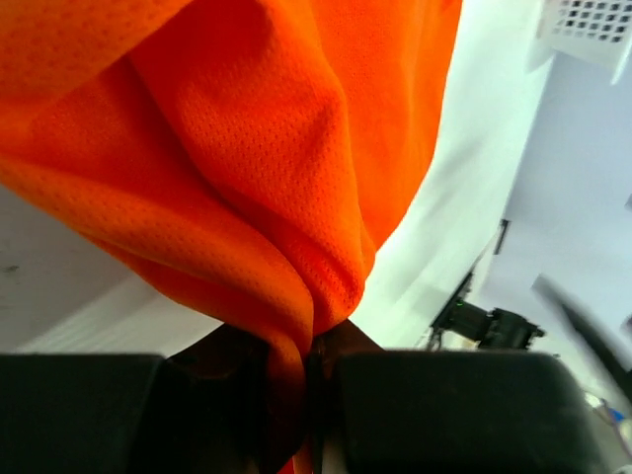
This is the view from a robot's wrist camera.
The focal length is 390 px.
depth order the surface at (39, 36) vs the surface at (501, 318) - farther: surface at (501, 318)
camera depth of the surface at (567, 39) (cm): 48.1
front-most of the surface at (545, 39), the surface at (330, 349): surface at (330, 349)
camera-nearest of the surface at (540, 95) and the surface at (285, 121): surface at (285, 121)
